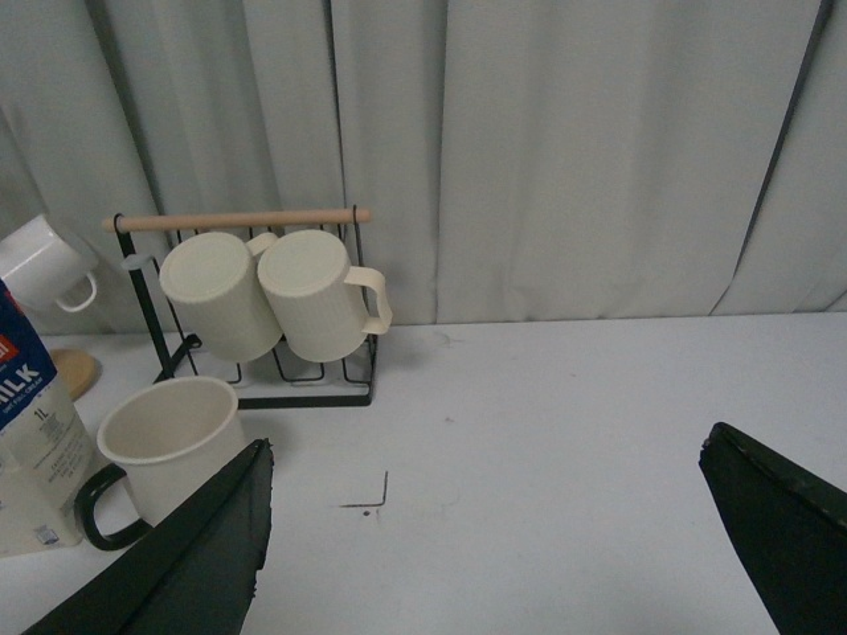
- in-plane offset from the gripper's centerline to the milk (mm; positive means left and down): +271, +183
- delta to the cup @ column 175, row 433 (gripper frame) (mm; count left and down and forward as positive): +209, +218, +245
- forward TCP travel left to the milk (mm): 195
